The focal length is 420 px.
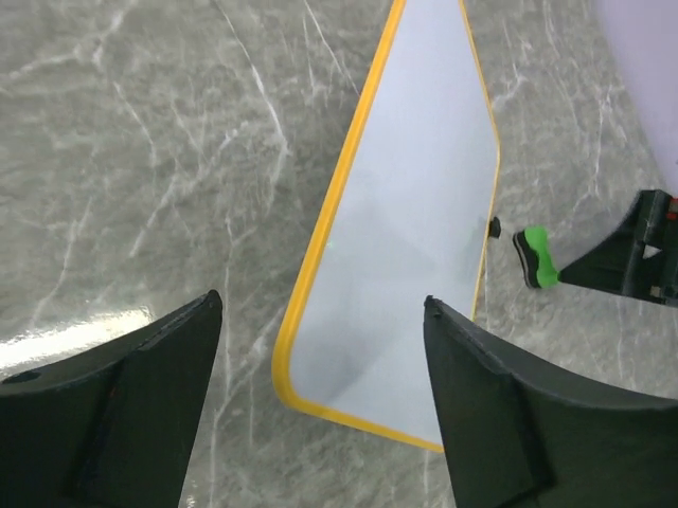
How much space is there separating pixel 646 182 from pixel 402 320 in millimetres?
613

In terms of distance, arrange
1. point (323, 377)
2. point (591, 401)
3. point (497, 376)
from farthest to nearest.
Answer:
point (323, 377) → point (497, 376) → point (591, 401)

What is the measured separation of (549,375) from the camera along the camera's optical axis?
81 millimetres

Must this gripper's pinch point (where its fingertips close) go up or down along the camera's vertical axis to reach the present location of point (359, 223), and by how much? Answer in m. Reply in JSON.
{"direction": "up", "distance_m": 0.035}

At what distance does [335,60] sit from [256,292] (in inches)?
10.99

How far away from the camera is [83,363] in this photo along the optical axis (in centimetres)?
8.5

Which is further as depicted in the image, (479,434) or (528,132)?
(528,132)

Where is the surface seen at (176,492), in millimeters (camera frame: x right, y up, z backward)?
(-43, -63, -110)

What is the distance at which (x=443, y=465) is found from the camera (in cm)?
40.4

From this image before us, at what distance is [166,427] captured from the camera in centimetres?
10.2

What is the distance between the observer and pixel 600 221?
585 mm

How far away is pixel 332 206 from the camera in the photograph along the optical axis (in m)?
0.202

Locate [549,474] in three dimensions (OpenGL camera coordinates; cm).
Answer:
(3.4, -3.5, -6.5)

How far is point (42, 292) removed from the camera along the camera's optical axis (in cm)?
30.9

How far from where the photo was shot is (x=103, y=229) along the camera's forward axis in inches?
13.16

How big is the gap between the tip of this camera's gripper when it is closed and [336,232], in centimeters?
6.3

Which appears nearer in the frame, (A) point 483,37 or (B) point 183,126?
(B) point 183,126

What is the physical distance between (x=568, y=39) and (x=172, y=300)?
0.714 m

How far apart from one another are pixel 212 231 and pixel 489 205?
29.9 centimetres

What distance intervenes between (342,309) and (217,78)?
303 millimetres

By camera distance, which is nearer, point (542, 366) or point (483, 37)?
point (542, 366)

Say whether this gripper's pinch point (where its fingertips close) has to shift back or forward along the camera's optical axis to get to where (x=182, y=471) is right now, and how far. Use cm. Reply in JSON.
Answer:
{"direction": "back", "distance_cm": 3.5}

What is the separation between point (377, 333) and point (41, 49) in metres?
0.366

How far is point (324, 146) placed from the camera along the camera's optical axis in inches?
17.09

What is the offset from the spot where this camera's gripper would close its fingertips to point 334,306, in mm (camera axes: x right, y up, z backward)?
(4, -7, -56)

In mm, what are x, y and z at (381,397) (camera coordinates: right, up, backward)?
(27, -86, -254)

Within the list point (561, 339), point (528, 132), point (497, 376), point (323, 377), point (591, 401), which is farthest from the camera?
point (528, 132)
